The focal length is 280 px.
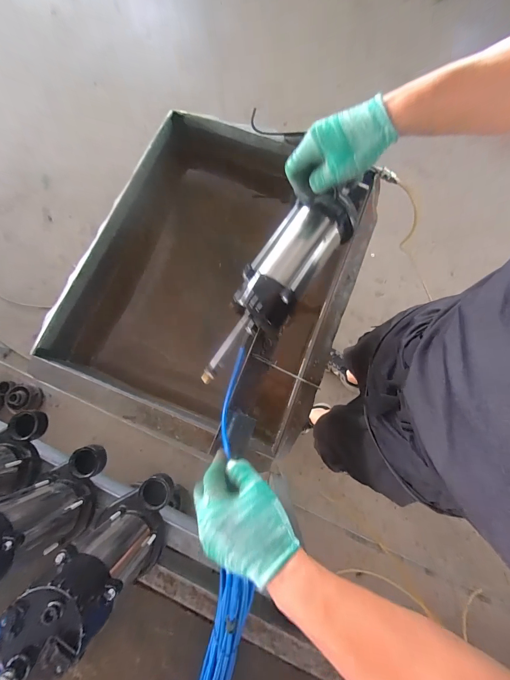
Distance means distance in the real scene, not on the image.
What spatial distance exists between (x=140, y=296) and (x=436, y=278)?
4.542 ft

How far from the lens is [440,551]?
1149mm

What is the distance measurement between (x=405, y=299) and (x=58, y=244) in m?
1.73

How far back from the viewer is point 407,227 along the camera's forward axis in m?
1.41

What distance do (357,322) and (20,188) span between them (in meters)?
2.01

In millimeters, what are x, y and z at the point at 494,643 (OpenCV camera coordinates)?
(777, 985, 902)

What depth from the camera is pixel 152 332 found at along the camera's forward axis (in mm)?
798

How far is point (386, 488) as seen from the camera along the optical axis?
0.50 m

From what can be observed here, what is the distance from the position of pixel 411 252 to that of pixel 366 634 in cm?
152.0

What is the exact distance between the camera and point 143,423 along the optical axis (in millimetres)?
564

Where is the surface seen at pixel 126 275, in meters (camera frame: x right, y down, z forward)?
(-0.339, -0.171, 0.732)

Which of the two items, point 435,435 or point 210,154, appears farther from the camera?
point 210,154

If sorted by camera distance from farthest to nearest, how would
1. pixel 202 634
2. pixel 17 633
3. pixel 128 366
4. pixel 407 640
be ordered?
pixel 128 366
pixel 202 634
pixel 17 633
pixel 407 640

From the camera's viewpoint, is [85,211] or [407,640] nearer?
[407,640]

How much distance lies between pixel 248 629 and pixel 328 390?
3.337ft

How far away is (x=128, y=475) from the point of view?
3.993 ft

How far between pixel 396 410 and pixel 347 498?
3.421 feet

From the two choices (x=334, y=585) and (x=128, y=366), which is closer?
(x=334, y=585)

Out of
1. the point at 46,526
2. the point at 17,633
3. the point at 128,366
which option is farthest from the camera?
the point at 128,366

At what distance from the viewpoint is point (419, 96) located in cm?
30.2

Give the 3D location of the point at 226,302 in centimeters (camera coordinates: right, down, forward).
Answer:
(-8.7, -11.4, 83.7)

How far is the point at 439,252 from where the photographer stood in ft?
4.55

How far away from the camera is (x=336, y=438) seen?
65.4 cm
